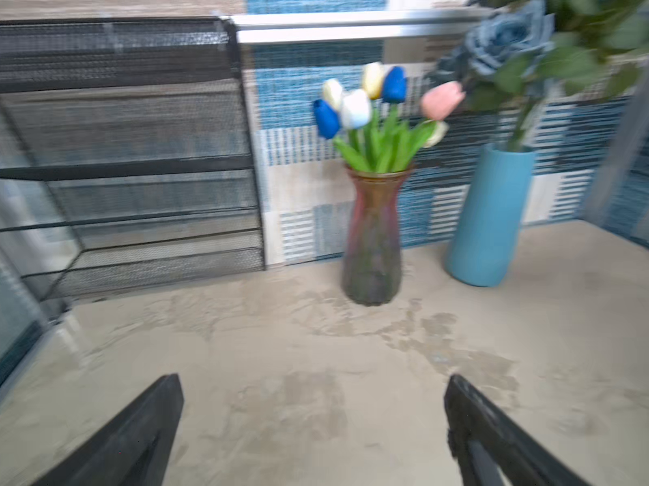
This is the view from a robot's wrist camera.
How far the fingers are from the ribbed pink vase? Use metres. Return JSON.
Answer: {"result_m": 0.335}
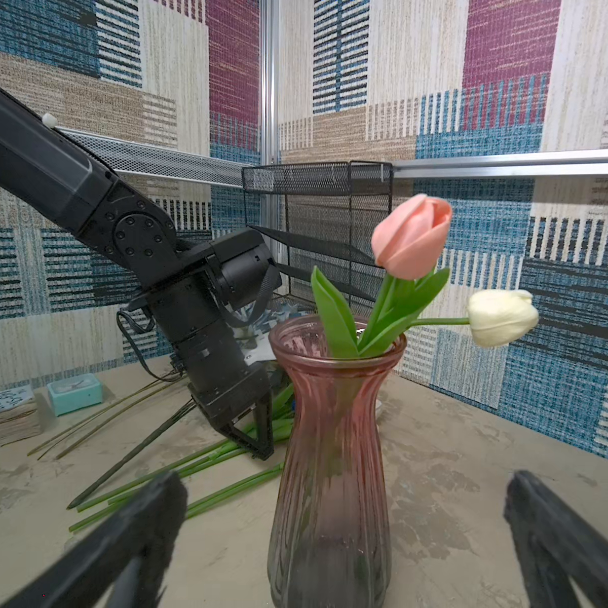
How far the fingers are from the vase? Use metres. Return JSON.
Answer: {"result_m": 0.188}
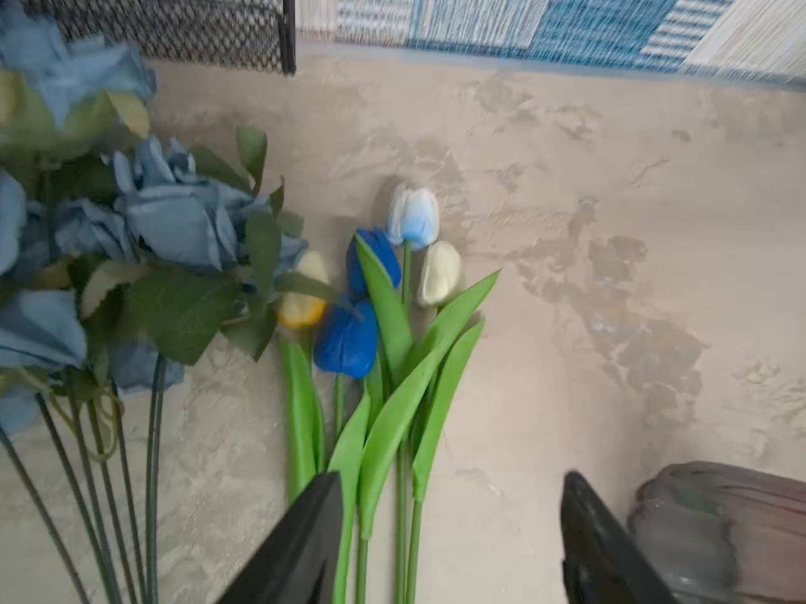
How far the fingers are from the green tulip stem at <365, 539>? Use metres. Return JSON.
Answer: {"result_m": 0.170}
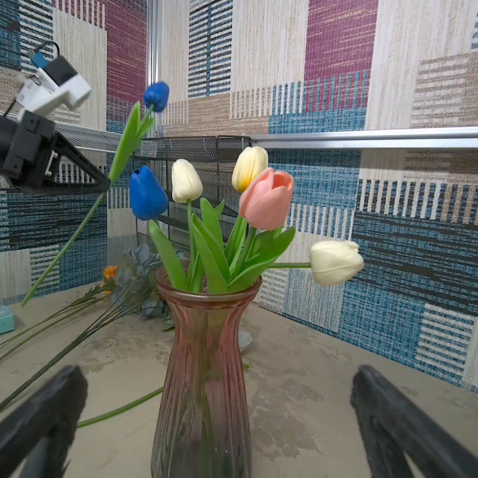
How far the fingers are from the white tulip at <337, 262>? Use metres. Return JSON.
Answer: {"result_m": 0.167}
